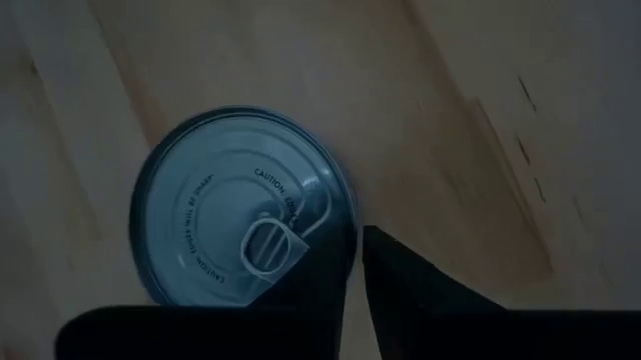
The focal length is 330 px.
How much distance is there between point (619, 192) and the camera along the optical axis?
0.11m

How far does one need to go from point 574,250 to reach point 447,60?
84mm

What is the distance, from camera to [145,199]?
0.376 feet

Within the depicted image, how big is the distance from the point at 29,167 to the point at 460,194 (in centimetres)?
21.6

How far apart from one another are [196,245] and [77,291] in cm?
10.4

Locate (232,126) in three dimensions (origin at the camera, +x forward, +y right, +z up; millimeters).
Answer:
(111, -31, 19)

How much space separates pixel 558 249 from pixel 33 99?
0.26 m

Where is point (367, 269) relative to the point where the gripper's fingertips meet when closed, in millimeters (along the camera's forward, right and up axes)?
(-11, 3, -8)

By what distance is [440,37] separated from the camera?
125mm

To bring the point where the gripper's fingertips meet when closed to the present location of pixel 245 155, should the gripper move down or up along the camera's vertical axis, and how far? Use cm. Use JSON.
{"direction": "up", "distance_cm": 2.8}

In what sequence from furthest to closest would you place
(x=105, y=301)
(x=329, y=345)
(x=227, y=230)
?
(x=105, y=301)
(x=227, y=230)
(x=329, y=345)

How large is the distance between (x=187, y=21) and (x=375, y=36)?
0.09 meters

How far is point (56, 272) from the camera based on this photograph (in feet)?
0.55

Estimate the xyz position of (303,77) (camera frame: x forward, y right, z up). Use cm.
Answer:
(13.7, -0.8, 4.5)

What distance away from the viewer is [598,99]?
11.4cm

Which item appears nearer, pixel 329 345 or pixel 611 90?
pixel 329 345

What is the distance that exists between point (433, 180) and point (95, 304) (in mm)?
175

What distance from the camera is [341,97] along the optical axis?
0.13 metres

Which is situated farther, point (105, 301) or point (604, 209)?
point (105, 301)

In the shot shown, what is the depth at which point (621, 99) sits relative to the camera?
0.367 feet

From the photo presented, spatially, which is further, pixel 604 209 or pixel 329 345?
pixel 604 209

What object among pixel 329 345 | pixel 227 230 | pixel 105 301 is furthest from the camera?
pixel 105 301

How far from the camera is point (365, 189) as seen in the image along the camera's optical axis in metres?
0.13

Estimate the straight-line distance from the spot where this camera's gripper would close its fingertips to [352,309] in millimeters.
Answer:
42

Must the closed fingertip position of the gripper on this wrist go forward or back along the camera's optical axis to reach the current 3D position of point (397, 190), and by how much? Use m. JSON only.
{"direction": "forward", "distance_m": 0.020}

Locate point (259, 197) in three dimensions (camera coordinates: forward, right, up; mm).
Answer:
(110, -21, -5)

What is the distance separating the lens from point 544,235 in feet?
0.39
